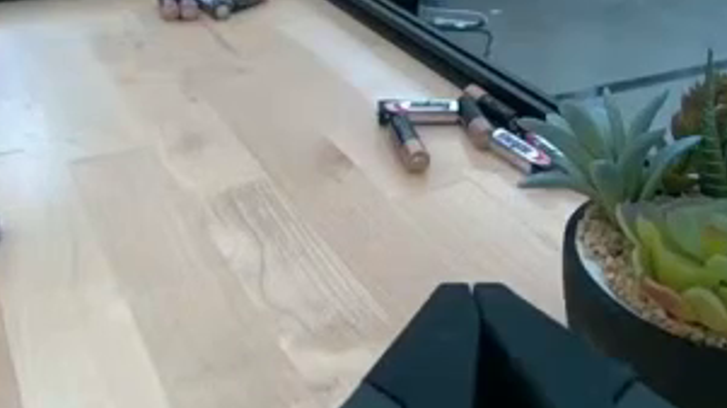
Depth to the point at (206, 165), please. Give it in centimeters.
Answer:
The camera is 43.4 cm from the point at (206, 165).
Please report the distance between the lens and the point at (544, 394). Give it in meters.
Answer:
It's roughly 0.072 m from the lens.
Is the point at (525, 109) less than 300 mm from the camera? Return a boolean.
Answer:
false
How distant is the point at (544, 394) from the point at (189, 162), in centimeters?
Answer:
roughly 38.3 cm
